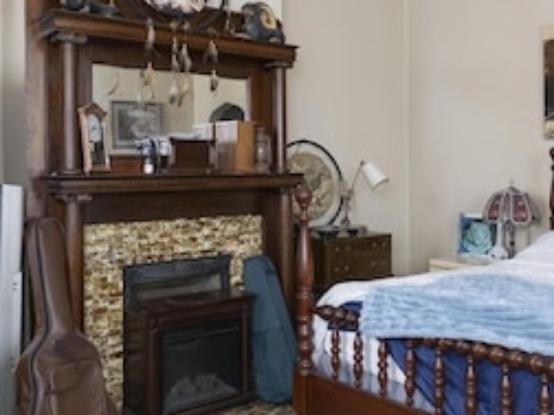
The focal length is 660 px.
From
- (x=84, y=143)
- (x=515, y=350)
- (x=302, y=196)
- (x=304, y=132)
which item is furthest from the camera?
(x=304, y=132)

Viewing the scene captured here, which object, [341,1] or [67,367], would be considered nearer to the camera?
[67,367]

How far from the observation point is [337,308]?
8.99 feet

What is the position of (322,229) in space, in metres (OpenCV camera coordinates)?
(0.32, 0.14, 4.55)

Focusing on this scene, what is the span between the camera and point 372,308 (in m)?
2.52

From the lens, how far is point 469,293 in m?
2.53

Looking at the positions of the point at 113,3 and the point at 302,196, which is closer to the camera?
the point at 302,196

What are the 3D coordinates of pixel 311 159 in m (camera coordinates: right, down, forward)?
(0.24, -0.34, 4.54)

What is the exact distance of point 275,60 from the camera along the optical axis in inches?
152

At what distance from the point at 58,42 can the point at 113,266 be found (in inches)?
44.7

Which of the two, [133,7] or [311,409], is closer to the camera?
[311,409]

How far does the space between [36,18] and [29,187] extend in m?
0.81

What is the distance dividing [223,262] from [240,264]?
111mm

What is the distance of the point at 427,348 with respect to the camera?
7.69 feet

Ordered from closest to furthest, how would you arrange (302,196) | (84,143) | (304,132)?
(302,196), (84,143), (304,132)

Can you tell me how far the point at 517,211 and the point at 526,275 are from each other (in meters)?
1.09

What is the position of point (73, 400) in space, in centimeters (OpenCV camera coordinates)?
(-81, 76, 274)

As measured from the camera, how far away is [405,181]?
516 centimetres

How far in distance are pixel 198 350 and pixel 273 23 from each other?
6.16 ft

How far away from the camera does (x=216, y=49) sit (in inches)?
141

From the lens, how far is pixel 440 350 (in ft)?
7.51

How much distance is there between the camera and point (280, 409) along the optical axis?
350cm

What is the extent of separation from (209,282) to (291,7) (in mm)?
1972
